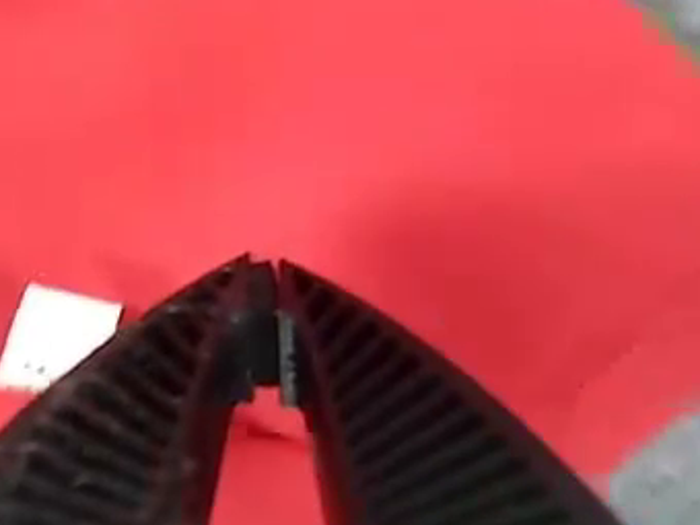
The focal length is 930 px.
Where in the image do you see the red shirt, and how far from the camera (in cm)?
(202, 36), 13.7 cm

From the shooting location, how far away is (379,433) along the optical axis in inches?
4.00

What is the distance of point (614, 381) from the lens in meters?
0.170

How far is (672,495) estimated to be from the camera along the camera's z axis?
18.5cm

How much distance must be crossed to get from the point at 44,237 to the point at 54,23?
37mm

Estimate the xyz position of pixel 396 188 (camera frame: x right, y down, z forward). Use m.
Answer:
(0.007, -0.012, 0.150)

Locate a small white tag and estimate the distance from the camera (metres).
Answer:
(60, 338), 0.163 metres

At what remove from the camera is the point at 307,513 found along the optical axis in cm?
18.3

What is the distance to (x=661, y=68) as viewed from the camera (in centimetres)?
14.1

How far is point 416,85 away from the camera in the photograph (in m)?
0.141

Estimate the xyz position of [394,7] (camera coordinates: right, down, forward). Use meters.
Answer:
(0.007, -0.038, 0.135)

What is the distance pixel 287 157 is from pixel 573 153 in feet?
0.148

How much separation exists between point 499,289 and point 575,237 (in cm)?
1.5

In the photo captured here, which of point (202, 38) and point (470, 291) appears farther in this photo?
point (470, 291)

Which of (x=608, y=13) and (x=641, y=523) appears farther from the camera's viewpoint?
(x=641, y=523)

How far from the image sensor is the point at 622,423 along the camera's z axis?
0.576ft

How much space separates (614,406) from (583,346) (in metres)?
0.015

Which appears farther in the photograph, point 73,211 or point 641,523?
point 641,523

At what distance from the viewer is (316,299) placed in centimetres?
12.7
